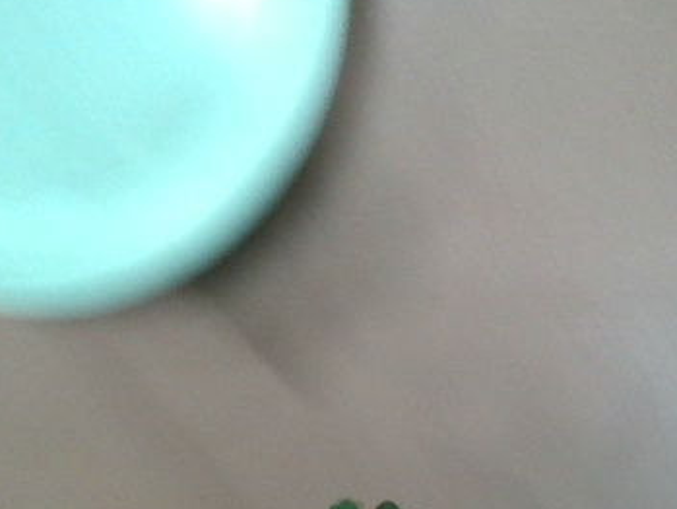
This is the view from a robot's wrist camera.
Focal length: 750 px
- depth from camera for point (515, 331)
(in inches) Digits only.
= 9.4
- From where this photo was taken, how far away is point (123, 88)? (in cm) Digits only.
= 24.4
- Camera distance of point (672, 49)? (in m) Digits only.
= 0.220
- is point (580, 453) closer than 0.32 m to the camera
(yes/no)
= yes
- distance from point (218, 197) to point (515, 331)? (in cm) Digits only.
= 10.1
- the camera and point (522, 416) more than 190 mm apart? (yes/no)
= yes
